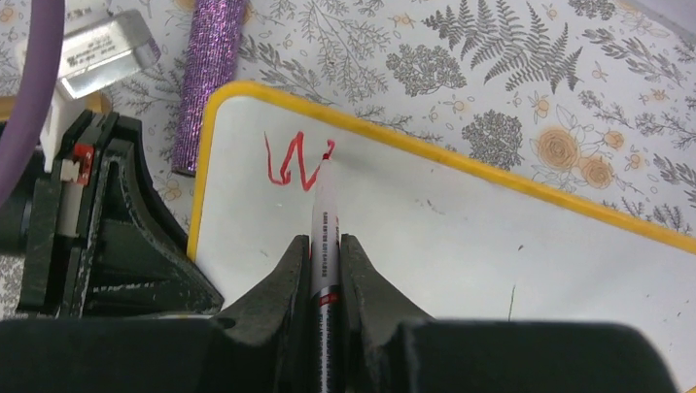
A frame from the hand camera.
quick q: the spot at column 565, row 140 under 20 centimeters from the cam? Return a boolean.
False
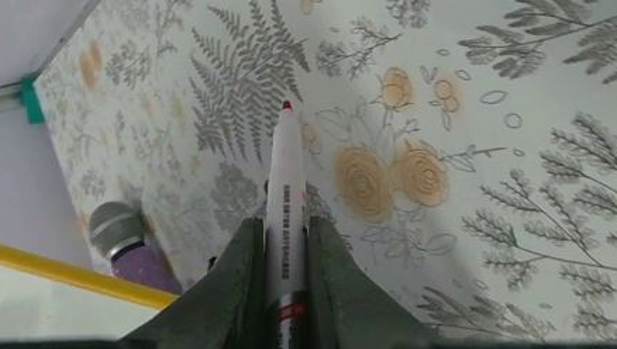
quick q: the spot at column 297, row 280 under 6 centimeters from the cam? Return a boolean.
False
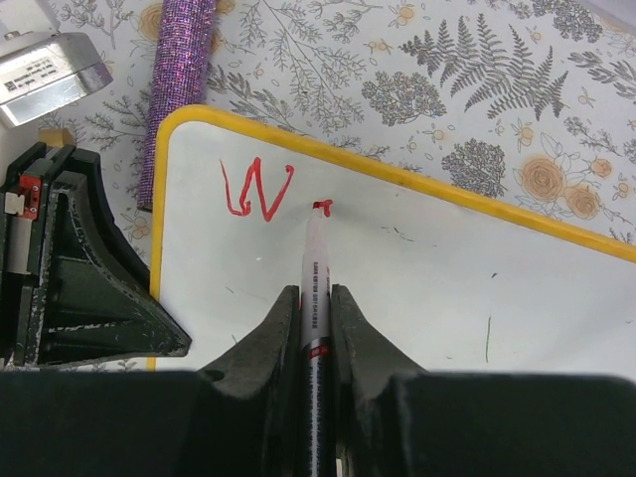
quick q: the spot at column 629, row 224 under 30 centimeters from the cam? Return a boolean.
False
